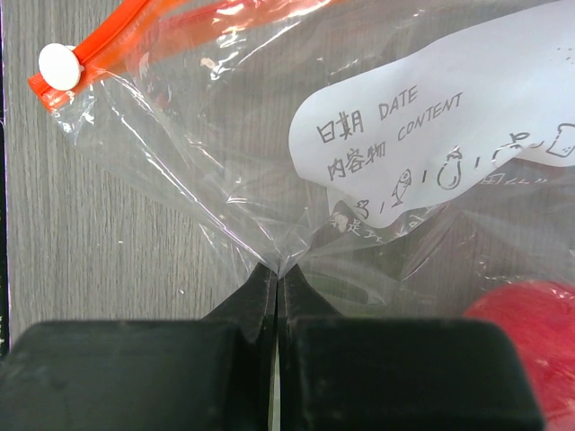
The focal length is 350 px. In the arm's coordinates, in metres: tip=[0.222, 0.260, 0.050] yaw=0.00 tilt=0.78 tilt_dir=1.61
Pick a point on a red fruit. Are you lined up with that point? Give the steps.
Red fruit: pixel (548, 313)
Going straight down, the gripper lands at: (281, 246)
Error right in the picture ≈ 0.106 m
Error up in the picture ≈ -0.017 m
Picture right, in the arm's axes = (cos(yaw), sin(yaw)) = (cos(0.00), sin(0.00)) = (1.000, 0.000)
Picture up, in the arm's axes = (-sin(yaw), cos(yaw)) = (0.000, 1.000)
Move = error right · picture right + error up · picture up = 0.106 · (1.000, 0.000) + (-0.017) · (0.000, 1.000) = (0.106, -0.017) m
Target = tip + move = (0.222, 0.260) + (0.106, -0.017) = (0.328, 0.243) m
Length of the move = √(0.106² + (-0.017)²) = 0.107 m
Lined up (within 0.02 m)? 0.107 ≥ 0.02, so no
